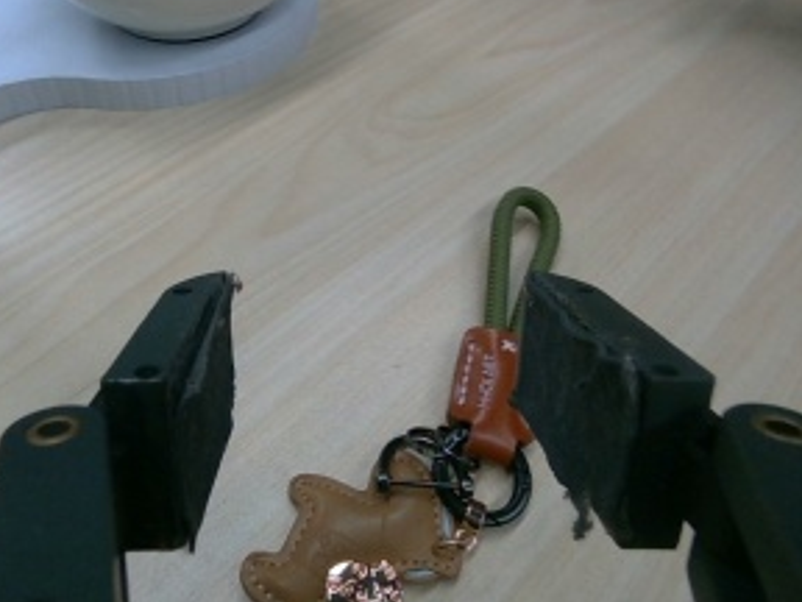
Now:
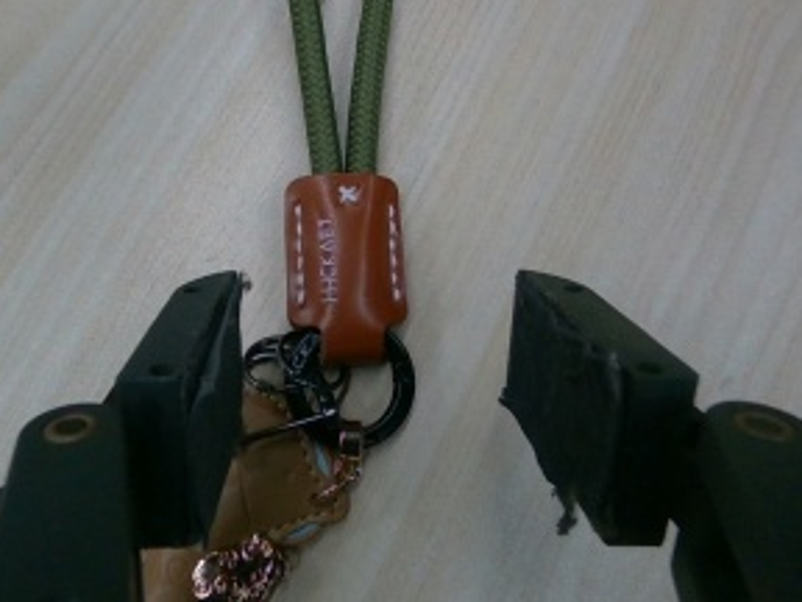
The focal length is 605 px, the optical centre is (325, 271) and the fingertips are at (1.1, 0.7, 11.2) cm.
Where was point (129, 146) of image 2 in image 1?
[361, 282]
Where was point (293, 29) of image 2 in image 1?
[490, 244]
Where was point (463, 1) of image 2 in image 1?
[605, 265]
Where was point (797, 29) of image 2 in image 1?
out of view
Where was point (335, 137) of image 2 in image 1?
[505, 312]
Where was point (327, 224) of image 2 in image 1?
[490, 359]
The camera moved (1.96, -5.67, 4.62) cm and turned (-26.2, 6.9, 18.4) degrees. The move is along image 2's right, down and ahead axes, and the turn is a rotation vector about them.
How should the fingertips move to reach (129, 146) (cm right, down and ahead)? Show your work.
Match in image 1: (361, 282)
Lens distortion: small
With the camera's turn undone = (361, 282) rotated by (26.2, -6.9, -18.4) degrees = (242, -10)
Disparity in y = -10 - 146 = -156 px
Pixels from centre = -10 - 271 = -281 px
Depth = (focal length * move down - pixels from centre * move ahead) / disparity = (605 * (-5.67) - (-281) * 4.62) / (-156) = (-3430.35 - (-1298.22)) / (-156) = -2132.13 / (-156) = 13.7 cm
Right of the camera = (x - centre x) * depth / focal length = (129 - 325) * 13.7 / 605 = -4.4 cm
Down from the camera = (y - centre y) * depth / focal length = (146 - 271) * 13.7 / 605 = -2.8 cm
From the fingertips = (right, down, depth) - fingertips = (-4.4, -2.8, 13.7) - (1.1, 0.7, 11.2) = (-5.5, -3.5, 2.5) cm
Between the fingers? no
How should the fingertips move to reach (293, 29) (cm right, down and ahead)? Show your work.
Match in image 1: (490, 244)
Lens distortion: small
With the camera's turn undone = (490, 244) rotated by (26.2, -6.9, -18.4) degrees = (366, -101)
Disparity in y = -101 - 29 = -130 px
Pixels from centre = -101 - 271 = -372 px
Depth = (focal length * move down - pixels from centre * move ahead) / disparity = (605 * (-5.67) - (-372) * 4.62) / (-130) = (-3430.35 - (-1718.64)) / (-130) = -1711.71 / (-130) = 13.2 cm
Right of the camera = (x - centre x) * depth / focal length = (293 - 325) * 13.2 / 605 = -0.7 cm
Down from the camera = (y - centre y) * depth / focal length = (29 - 271) * 13.2 / 605 = -5.3 cm
From the fingertips = (right, down, depth) - fingertips = (-0.7, -5.3, 13.2) - (1.1, 0.7, 11.2) = (-1.8, -6.0, 2.0) cm
Between the fingers? no
